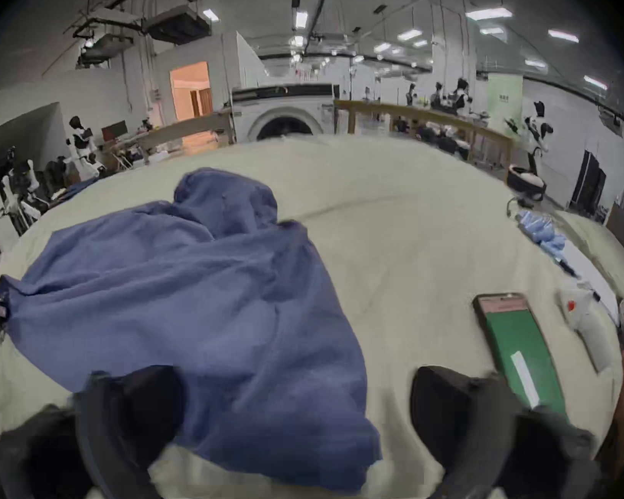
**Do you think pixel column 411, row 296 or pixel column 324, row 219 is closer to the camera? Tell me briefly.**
Pixel column 411, row 296, it seems.

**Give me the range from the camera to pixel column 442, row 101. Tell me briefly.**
Its depth is about 348.0 cm.

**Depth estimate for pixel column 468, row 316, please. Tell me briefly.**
That's 14.9 cm.

